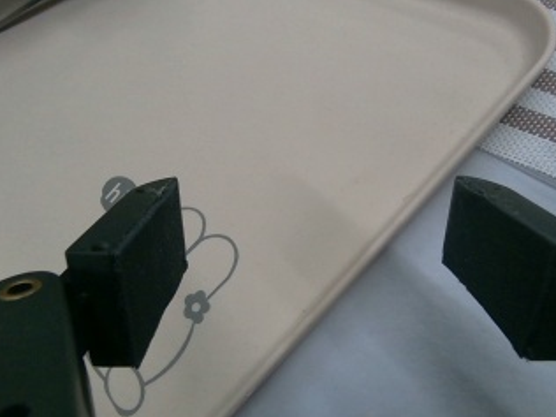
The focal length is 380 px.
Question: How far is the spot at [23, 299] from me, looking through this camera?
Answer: 7 centimeters

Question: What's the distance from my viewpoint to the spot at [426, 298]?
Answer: 13 centimeters

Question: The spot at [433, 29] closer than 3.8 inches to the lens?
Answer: no

